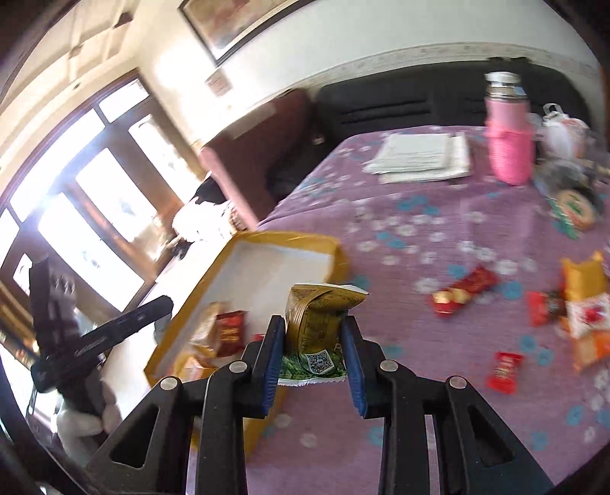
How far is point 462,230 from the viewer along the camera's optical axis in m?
0.272

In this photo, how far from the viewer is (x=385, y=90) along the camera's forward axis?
112.4 cm

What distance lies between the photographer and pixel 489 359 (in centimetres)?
16.7

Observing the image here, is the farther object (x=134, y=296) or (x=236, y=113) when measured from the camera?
(x=134, y=296)

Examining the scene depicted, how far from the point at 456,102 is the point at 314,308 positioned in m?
1.448

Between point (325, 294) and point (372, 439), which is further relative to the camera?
point (372, 439)

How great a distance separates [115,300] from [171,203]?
156.6cm

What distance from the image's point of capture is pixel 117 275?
7.429 feet

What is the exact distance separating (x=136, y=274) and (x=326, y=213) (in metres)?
3.137

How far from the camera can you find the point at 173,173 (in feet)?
9.135

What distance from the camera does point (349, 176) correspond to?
1.613 feet

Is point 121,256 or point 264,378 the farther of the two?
point 121,256

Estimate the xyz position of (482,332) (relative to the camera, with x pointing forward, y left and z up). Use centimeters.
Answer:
(18.6, -17.7, -7.4)

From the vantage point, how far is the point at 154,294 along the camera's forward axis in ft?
7.961

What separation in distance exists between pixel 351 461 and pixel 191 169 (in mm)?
3720

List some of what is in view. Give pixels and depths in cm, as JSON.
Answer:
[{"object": "gold-and-green foil sachet", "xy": [315, 328], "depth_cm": 11.2}, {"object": "purple flowered tablecloth", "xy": [439, 235], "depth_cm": 28.8}]

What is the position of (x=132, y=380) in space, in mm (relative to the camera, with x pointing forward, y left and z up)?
(1594, 1770, -1181)

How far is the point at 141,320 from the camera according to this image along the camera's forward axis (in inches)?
6.37
